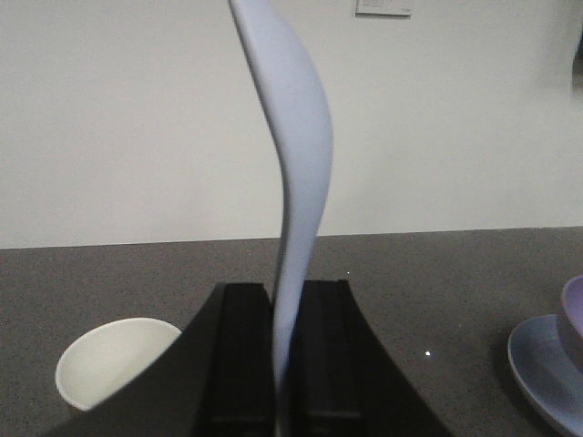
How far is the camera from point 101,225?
69.2 centimetres

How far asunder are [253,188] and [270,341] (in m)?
0.624

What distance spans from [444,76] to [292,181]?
27.20 inches

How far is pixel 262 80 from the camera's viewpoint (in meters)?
0.083

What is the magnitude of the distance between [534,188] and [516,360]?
0.434 metres

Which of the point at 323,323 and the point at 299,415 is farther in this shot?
the point at 323,323

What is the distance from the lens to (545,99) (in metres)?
0.748

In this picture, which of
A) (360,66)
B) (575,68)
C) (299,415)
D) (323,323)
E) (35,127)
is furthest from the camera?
(575,68)

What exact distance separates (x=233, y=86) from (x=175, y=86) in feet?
0.267

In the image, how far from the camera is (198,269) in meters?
0.653

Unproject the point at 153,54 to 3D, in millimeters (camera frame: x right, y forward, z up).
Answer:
(-169, 611, 197)

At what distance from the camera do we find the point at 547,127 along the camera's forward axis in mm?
770

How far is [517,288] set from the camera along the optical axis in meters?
0.655

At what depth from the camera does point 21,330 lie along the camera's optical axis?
20.23 inches

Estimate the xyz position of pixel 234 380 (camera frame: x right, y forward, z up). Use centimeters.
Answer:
(-0.8, 8.1, -3.2)

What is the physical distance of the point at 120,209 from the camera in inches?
27.06

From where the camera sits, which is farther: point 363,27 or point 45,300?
point 363,27

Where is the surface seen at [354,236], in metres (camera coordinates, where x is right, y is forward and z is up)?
(0.130, 0.777, -0.062)

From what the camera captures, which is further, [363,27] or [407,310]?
[363,27]

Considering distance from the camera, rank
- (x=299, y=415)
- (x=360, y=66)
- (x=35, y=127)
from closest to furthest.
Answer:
(x=299, y=415) < (x=35, y=127) < (x=360, y=66)

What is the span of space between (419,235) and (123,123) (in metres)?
0.519

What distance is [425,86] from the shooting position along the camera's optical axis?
0.701 meters
